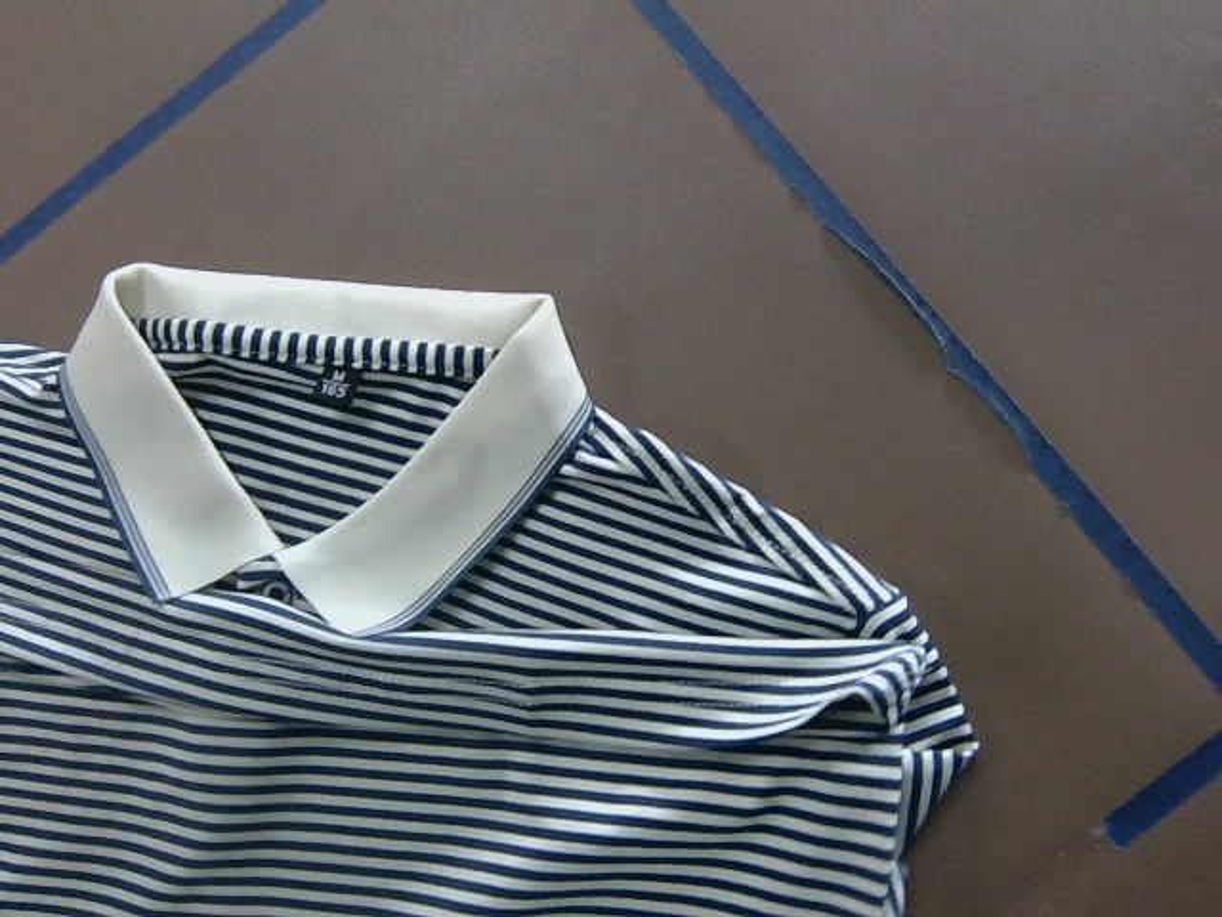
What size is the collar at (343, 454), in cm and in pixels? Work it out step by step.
Actual size ~ 16.5 cm
Endpoints: (80, 434), (552, 471)
Size in pixels = sqrt((552 - 80)**2 + (471 - 434)**2) = 473 px
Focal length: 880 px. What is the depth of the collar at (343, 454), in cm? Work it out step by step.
Depth = focal length * actual size / size in pixels = 880 * 16.5 / 473 = 30.7 cm
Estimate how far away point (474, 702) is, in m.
0.28
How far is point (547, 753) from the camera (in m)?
0.27
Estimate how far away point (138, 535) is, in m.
0.29
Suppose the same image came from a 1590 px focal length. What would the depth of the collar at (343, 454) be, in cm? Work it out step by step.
Depth = focal length * actual size / size in pixels = 1590 * 16.5 / 473 = 55.5 cm
